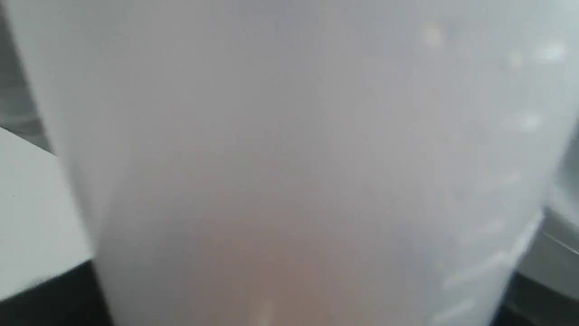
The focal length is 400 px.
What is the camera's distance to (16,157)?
575mm

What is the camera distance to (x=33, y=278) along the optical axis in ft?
1.49

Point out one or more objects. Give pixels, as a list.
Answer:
- squeeze bottle (298,149)

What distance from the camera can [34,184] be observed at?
1.807 ft

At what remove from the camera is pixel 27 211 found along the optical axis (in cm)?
51.6

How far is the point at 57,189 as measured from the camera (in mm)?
559

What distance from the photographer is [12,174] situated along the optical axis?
21.64 inches

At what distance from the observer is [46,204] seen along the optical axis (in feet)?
1.75

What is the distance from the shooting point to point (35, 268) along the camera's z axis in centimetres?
46.3
